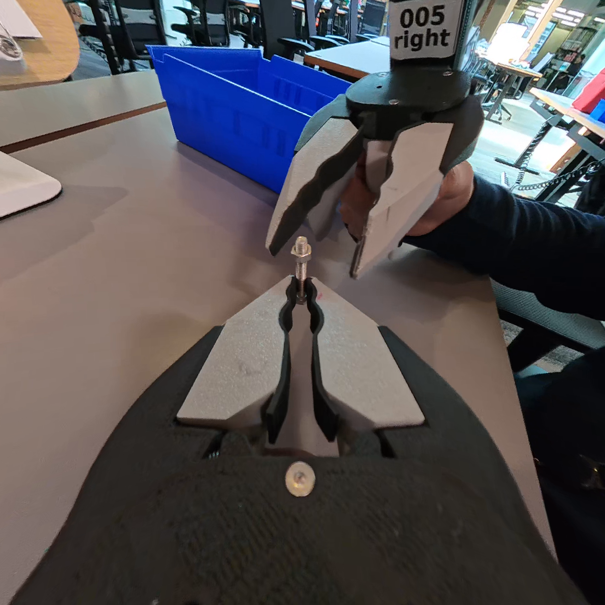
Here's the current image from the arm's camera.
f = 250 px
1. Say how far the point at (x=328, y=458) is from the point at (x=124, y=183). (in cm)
37.0
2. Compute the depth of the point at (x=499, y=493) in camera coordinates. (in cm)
5.1
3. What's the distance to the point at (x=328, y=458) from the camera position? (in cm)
5.3
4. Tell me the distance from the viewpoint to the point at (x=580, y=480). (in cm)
21.4
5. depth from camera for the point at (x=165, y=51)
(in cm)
32.6
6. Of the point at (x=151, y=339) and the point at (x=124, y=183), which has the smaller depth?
point at (x=151, y=339)
